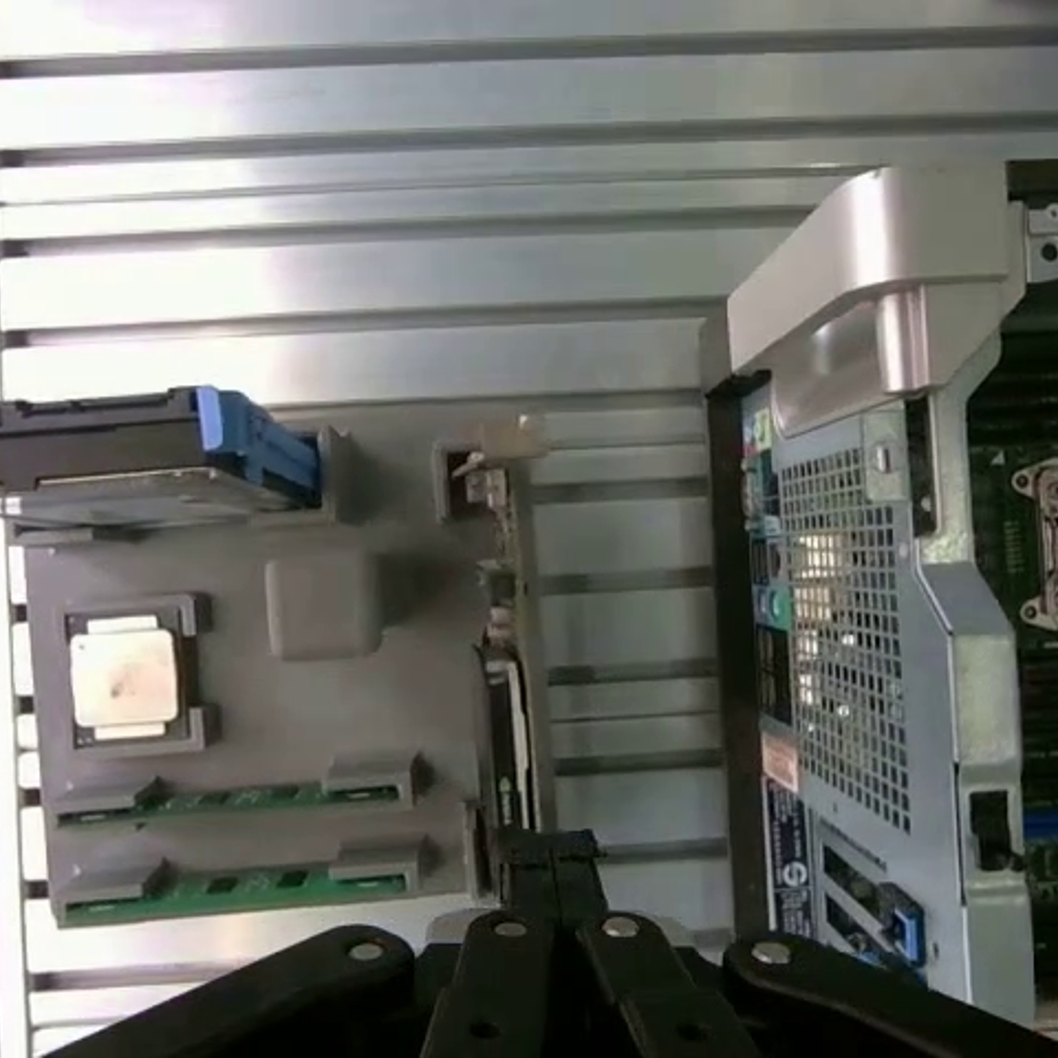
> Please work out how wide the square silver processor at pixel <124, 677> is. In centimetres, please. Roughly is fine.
4 centimetres, roughly.
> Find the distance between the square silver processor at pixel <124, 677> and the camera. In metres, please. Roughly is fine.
Estimated at 0.35 metres.
